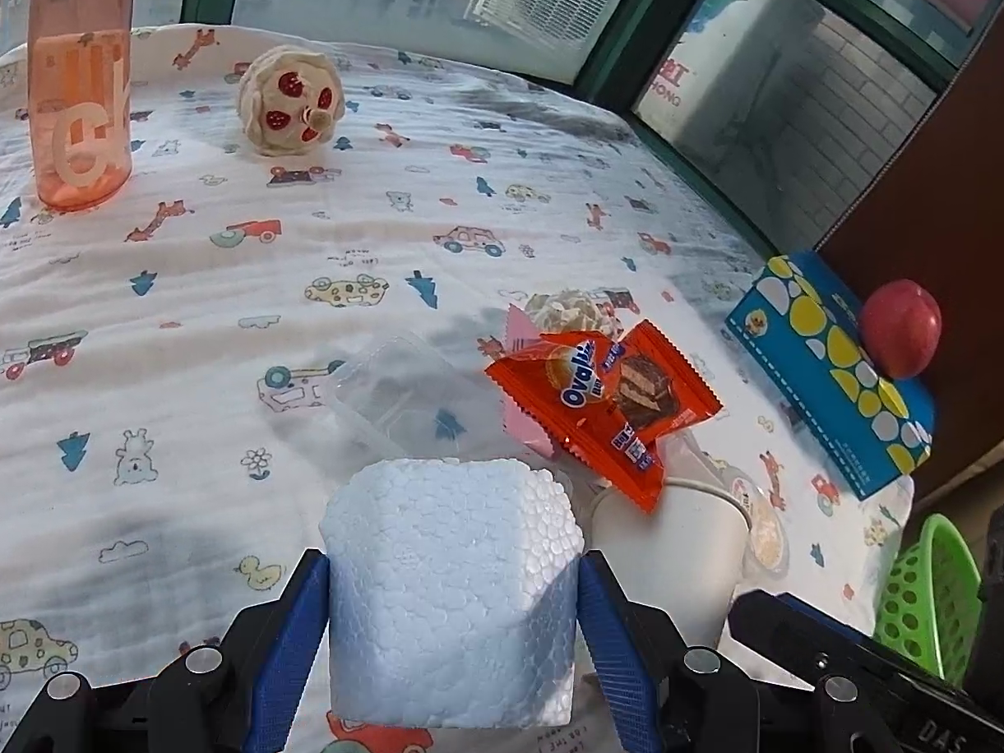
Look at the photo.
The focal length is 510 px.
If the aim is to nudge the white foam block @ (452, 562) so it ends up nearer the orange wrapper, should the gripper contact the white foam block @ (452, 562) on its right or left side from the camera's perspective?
Left
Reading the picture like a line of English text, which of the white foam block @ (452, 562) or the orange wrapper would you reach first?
The white foam block
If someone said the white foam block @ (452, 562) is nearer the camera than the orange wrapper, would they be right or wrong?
Right
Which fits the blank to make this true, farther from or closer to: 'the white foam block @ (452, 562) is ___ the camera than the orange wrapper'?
Closer to
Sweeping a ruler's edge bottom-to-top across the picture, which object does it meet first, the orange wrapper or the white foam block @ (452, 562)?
The white foam block
